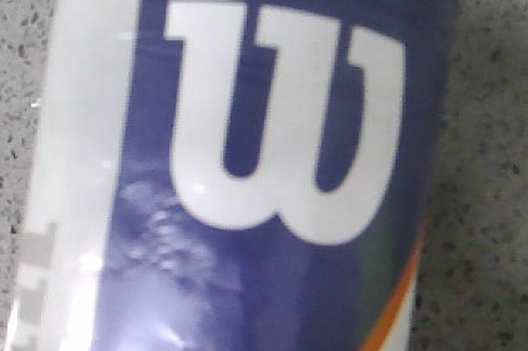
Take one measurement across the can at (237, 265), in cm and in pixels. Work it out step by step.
Real span ≈ 5.5 cm
Endpoints: (24, 234), (413, 292)
Apparent span = √((413 − 24)² + (292 − 234)²) = 393 px
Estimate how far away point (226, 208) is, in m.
0.077
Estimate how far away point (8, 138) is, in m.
0.155
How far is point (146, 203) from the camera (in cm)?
7.8
